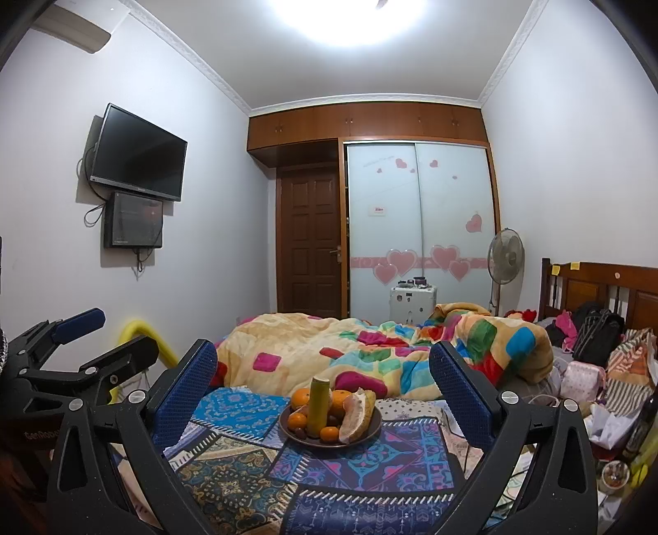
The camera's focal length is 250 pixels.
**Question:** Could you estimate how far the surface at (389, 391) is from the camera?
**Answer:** roughly 66.5 centimetres

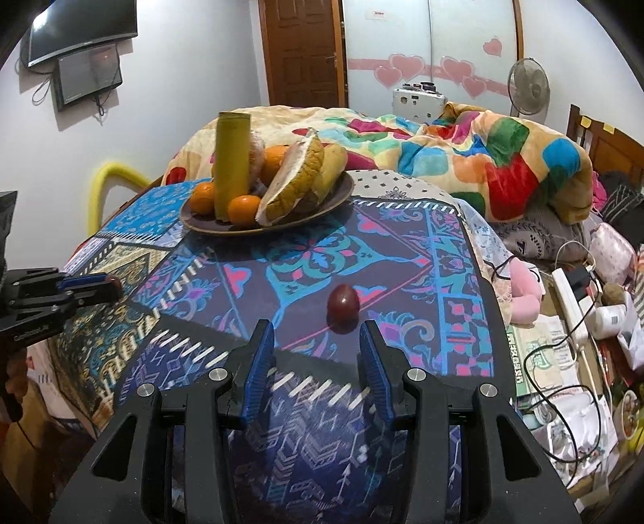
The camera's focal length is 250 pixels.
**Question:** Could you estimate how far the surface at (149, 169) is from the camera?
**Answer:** roughly 121.7 centimetres

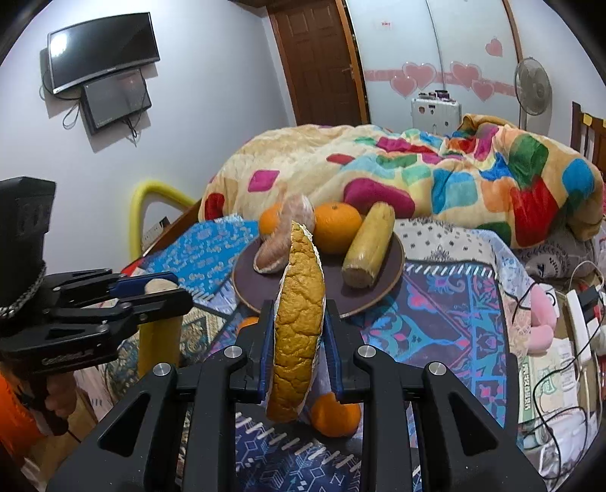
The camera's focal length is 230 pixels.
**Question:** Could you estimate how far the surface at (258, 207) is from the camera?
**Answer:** roughly 61.2 centimetres

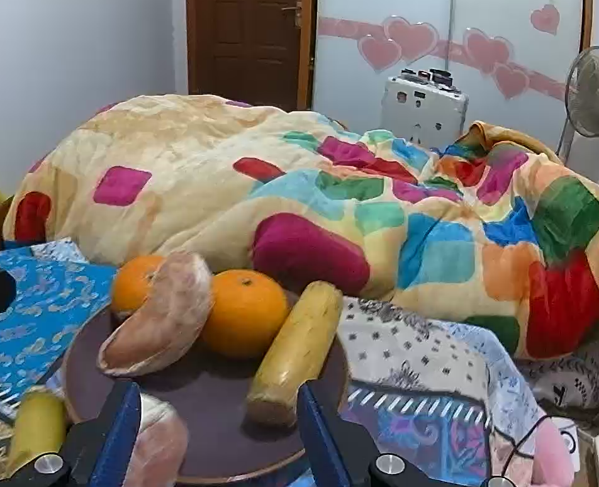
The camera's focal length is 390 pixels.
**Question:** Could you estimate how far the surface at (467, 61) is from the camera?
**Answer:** roughly 173.5 centimetres

